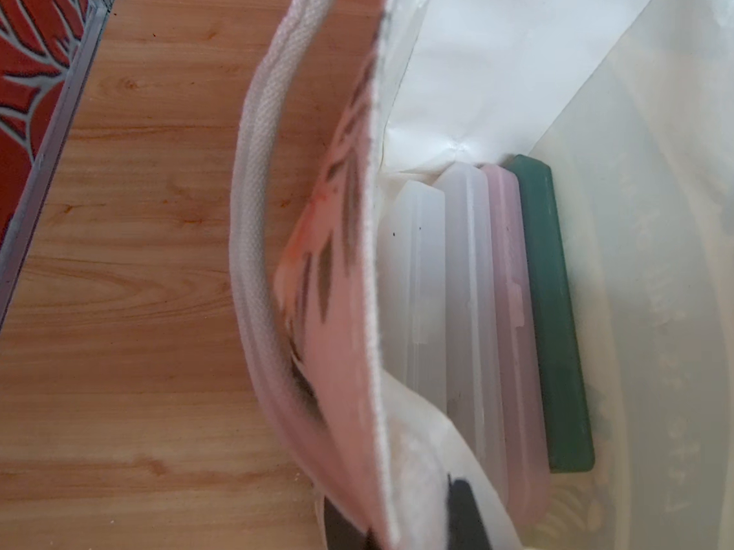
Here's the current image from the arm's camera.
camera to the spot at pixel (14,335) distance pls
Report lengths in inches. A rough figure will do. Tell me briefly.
Maybe 13 in.
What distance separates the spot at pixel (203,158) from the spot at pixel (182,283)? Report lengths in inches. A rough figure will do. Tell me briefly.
approx 4 in
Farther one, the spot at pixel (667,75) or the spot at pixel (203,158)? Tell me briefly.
The spot at pixel (203,158) is the more distant one.
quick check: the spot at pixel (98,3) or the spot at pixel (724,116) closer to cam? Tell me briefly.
That's the spot at pixel (724,116).
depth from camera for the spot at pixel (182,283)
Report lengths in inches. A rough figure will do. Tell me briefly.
Maybe 13 in.
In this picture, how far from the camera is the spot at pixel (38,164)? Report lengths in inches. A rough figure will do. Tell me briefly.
That's 17 in.
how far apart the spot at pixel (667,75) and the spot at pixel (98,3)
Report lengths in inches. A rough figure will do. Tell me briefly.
About 22 in apart.
